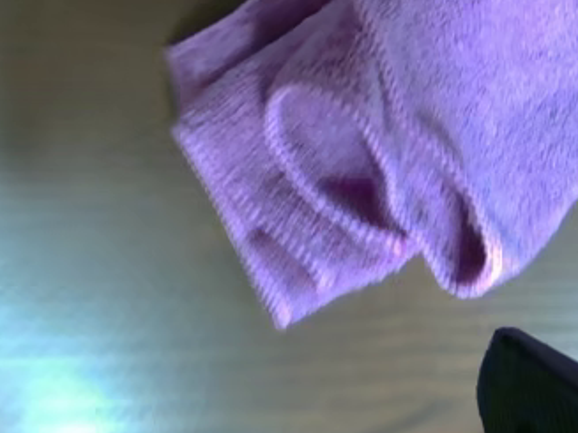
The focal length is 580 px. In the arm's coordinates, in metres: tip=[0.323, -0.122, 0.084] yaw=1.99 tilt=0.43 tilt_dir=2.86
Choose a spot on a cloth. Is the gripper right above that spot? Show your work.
Cloth: at (407, 152)
Going straight down, the gripper lands at: (126, 220)
Error right in the image ≈ 0.072 m
Error up in the image ≈ 0.026 m
Image right, in the arm's axes = (cos(yaw), sin(yaw)) = (cos(1.99), sin(1.99)) = (-0.407, 0.913)
Image up, in the arm's axes = (-sin(yaw), cos(yaw)) = (-0.913, -0.407)
Move = error right × image right + error up × image up = 0.072 × (-0.407, 0.913) + 0.026 × (-0.913, -0.407) = (-0.053, 0.055) m
Target = tip + move = (0.323, -0.122) + (-0.053, 0.055) = (0.270, -0.067) m
Distance to move = √((-0.053)² + 0.055²) = 0.076 m
Lined up (within 0.02 m)? 0.076 ≥ 0.02, so no
